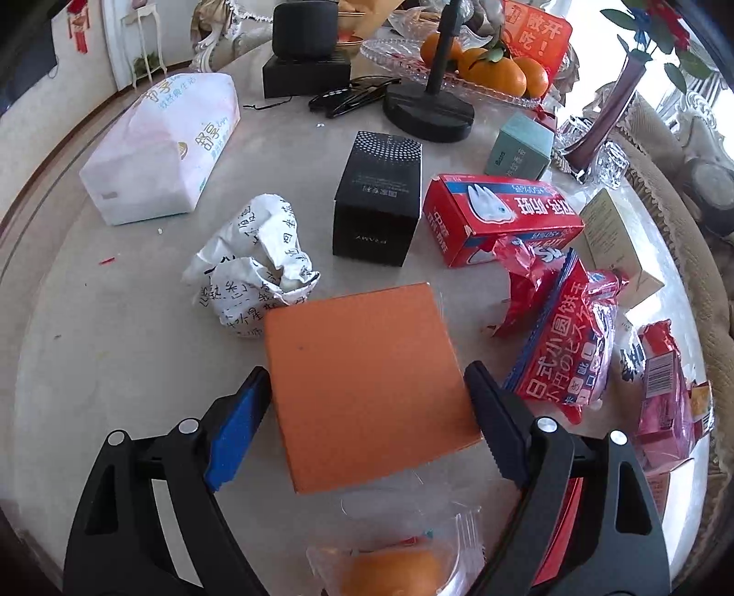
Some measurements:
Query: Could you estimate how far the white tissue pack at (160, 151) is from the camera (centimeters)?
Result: 11.8 cm
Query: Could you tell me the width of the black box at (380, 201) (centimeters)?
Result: 3.9 cm
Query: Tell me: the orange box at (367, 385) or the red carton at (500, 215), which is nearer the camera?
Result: The orange box
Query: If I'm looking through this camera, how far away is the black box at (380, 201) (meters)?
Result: 0.123 m
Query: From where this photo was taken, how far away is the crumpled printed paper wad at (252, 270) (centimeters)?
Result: 9.6 cm
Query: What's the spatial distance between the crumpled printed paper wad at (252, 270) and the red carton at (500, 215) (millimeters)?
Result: 126 mm
